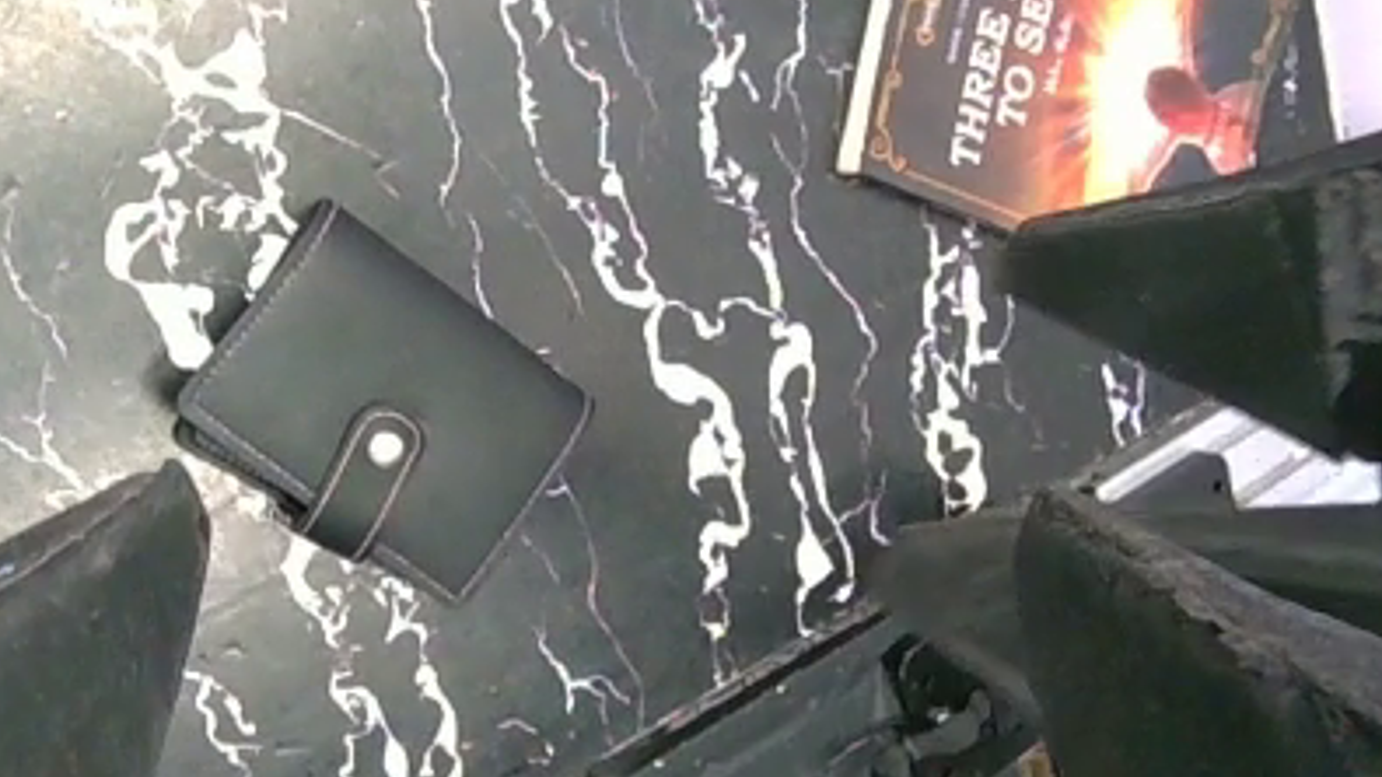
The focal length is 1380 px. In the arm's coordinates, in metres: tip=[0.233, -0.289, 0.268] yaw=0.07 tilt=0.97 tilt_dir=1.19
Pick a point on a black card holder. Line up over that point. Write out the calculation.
Black card holder: at (407, 428)
Going straight down, the gripper lands at: (107, 369)
Offset right in the image ≈ 0.076 m
Offset up in the image ≈ -0.017 m
Image right, in the arm's axes = (cos(yaw), sin(yaw)) = (cos(0.07), sin(0.07)) = (0.998, 0.070)
Image up, in the arm's axes = (-sin(yaw), cos(yaw)) = (-0.070, 0.998)
Move = offset right · image right + offset up · image up = 0.076 · (0.998, 0.070) + (-0.017) · (-0.070, 0.998) = (0.077, -0.012) m
Target = tip + move = (0.233, -0.289) + (0.077, -0.012) = (0.310, -0.301) m
Length of the move = √(0.077² + (-0.012)²) = 0.078 m
Lined up before the move (within 0.02 m)? 0.078 ≥ 0.02, so no
